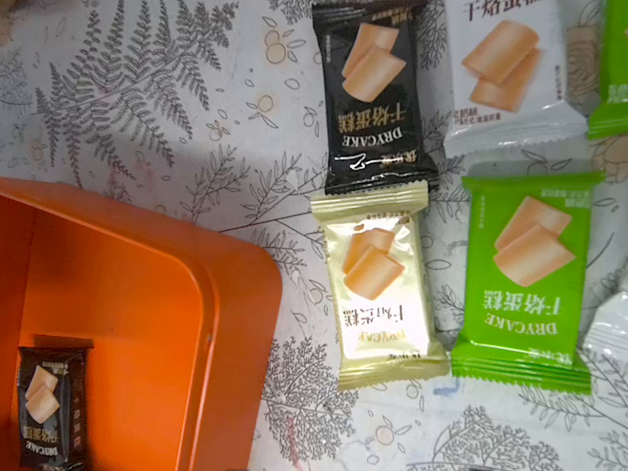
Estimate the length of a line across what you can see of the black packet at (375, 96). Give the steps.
Physical size ≈ 7.8 cm
Edge pixels: (369, 3), (381, 185)
Apparent size = √((381 − 369)² + (185 − 3)²) = 182 px
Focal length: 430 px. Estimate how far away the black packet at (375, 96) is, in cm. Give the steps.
Distance from the camera = focal length × physical size / apparent size = 430 × 7.8 / 182 = 18.4 cm
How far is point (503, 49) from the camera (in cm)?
17.0
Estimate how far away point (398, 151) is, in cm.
18.6
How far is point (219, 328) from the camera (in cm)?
17.8
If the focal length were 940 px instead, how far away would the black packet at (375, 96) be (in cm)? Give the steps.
Distance from the camera = focal length × physical size / apparent size = 940 × 7.8 / 182 = 40.3 cm
